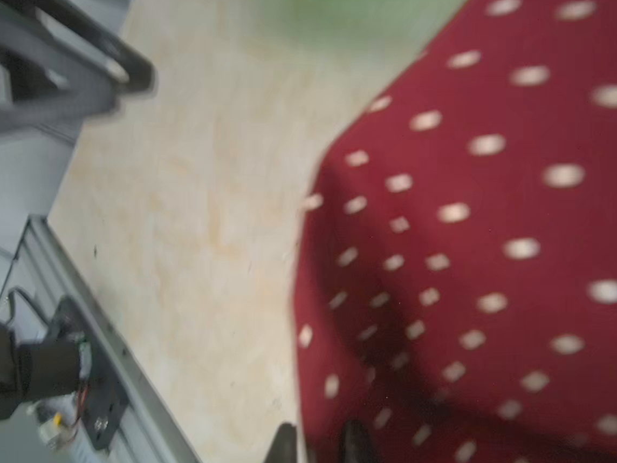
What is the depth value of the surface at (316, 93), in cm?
30.9 cm
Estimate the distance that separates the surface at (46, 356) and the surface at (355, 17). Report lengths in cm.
45.1 cm
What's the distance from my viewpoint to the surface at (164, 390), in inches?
14.9 in
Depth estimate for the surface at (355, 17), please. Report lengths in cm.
29.1 cm
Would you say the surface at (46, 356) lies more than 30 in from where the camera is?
nope
